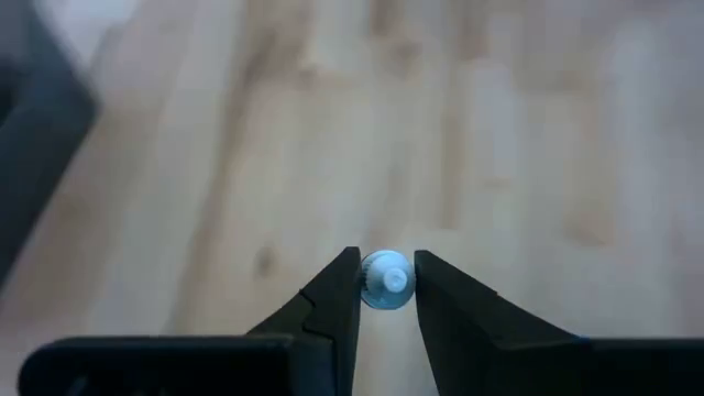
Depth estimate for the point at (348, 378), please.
0.081 m, roughly.
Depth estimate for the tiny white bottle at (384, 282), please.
0.093 m, roughly.
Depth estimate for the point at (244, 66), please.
0.263 m, roughly.
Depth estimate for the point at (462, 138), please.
0.274 m, roughly.
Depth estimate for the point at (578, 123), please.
0.296 m, roughly.
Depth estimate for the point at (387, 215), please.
0.247 m, roughly.
